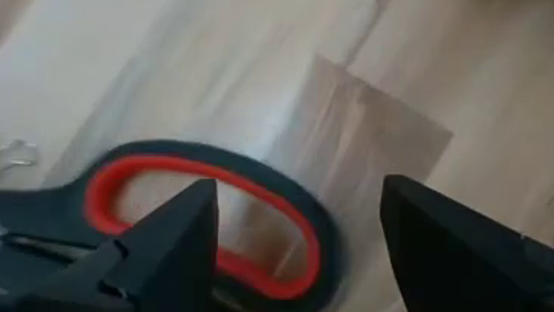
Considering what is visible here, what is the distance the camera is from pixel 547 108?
0.12 m

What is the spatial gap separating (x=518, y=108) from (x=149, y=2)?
0.10 metres

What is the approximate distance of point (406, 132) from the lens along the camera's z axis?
123 mm

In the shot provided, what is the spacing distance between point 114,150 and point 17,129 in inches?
1.37

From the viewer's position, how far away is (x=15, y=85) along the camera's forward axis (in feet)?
0.48

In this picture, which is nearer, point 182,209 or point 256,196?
point 182,209

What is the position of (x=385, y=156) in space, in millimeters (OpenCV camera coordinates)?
(27, 0, 123)

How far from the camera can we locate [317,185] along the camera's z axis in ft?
0.41

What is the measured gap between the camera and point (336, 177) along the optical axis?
125 mm

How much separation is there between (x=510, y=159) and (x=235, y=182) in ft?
0.22

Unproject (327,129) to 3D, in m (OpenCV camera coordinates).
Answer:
(0.013, -0.007, 0.127)

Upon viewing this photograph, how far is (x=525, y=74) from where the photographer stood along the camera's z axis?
0.12m

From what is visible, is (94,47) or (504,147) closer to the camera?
(504,147)

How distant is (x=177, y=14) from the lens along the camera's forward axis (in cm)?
14.0

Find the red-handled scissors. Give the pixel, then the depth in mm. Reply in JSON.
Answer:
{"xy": [321, 238], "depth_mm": 121}

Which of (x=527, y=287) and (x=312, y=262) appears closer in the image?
(x=527, y=287)

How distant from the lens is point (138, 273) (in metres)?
0.07
